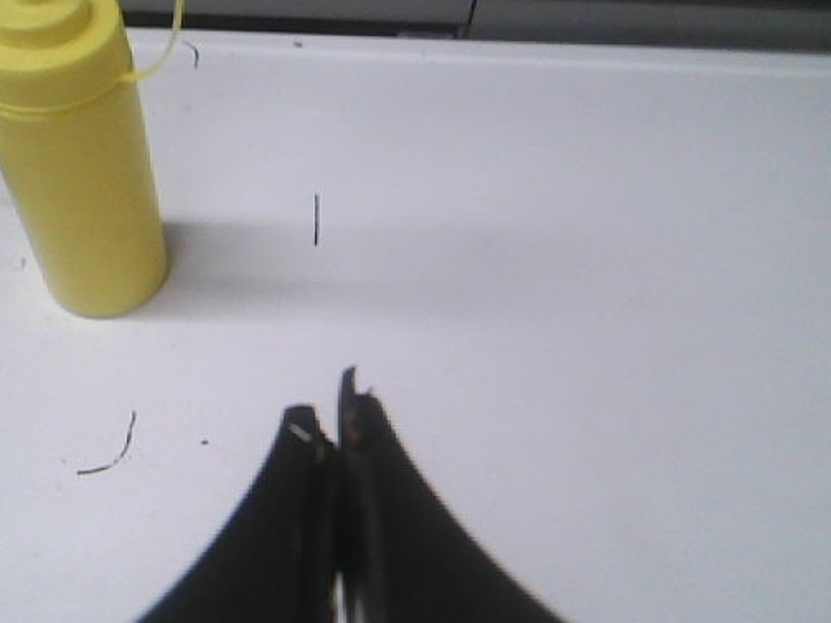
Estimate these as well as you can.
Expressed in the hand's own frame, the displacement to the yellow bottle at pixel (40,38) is one hundred one millimetres left, thirty-eight millimetres up and one hundred ninety-one millimetres forward.
